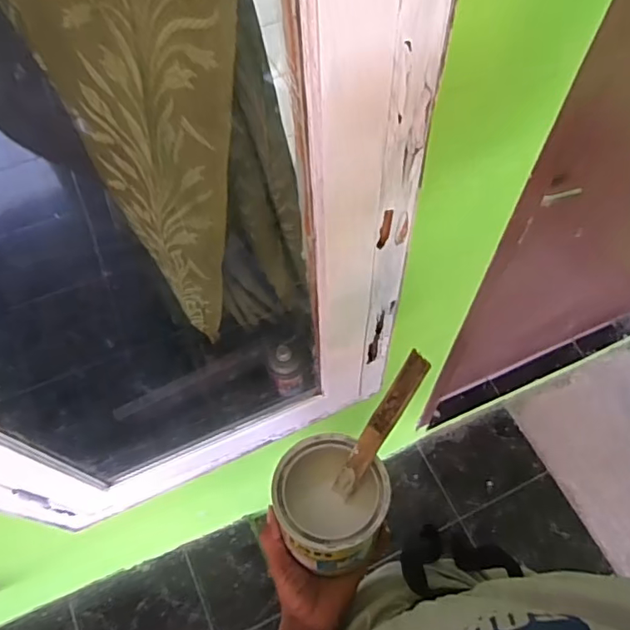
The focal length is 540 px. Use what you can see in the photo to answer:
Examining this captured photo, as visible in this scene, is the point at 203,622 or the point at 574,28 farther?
the point at 203,622

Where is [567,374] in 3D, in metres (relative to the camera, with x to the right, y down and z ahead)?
(0.764, 0.179, 1.623)

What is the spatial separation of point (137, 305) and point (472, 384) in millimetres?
1156

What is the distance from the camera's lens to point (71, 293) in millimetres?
1969

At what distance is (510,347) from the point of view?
1565 millimetres

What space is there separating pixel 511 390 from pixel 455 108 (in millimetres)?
1280

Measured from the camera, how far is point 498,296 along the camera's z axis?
1.480 m

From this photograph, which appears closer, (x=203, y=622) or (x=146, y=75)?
(x=146, y=75)

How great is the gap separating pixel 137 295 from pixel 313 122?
1.623m

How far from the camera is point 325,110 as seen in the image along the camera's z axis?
0.393 metres

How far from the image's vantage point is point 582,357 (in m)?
1.684

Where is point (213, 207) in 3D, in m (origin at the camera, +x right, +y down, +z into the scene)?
(-0.098, -0.103, 0.537)

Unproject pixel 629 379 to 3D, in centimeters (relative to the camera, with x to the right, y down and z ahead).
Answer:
(95.8, 19.8, 163.2)

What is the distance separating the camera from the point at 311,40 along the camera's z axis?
350 millimetres

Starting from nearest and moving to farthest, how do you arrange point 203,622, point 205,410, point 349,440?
point 349,440 < point 205,410 < point 203,622

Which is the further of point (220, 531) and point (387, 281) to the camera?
point (220, 531)

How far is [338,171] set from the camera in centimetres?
45.0

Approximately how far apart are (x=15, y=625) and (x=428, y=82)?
1.634 meters

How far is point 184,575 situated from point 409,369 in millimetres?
1196

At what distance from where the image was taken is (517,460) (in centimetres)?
153.6

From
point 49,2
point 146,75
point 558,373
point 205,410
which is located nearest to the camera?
point 49,2

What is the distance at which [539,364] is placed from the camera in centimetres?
162.7

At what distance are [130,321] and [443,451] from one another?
3.754ft
